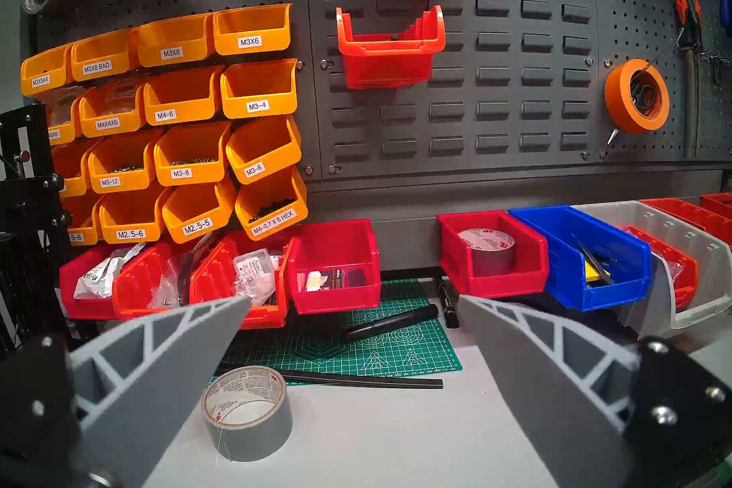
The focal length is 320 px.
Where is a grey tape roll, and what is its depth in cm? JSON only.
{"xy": [244, 406], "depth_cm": 34.5}
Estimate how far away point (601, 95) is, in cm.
47.7
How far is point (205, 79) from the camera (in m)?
0.42
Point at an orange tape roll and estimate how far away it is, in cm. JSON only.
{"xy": [627, 116], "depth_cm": 43.3}
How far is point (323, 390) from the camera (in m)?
0.38
